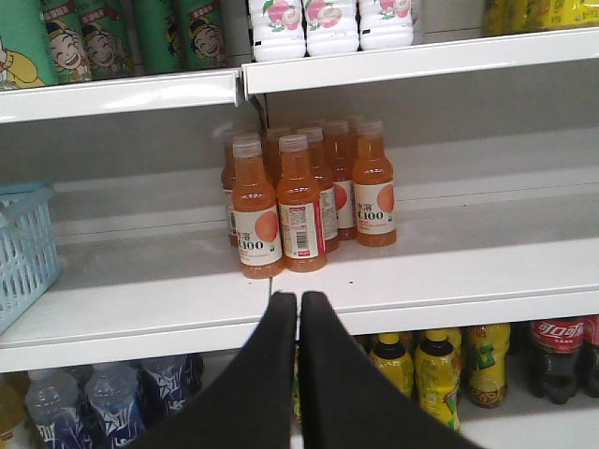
**Please tell me the depth of the point at <143, 257> as seen from the camera.**
It's 790 mm away.

**Is the point at <498, 169> nearer the camera than the point at <230, 332>, or is it the reverse?**
The point at <230, 332>, I think.

**How far does the camera sit from the point at <254, 50>?**
That's 563 mm.

